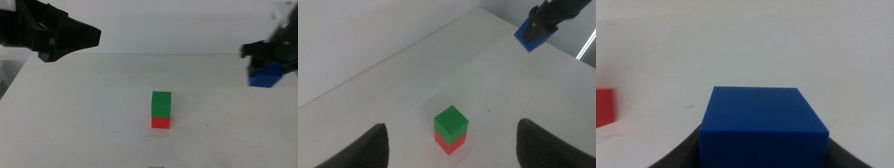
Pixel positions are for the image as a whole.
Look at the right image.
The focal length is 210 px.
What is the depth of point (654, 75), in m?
0.312
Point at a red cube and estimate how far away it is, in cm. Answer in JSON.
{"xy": [605, 108], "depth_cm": 28.7}
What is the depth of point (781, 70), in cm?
31.5
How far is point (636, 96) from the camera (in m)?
0.308
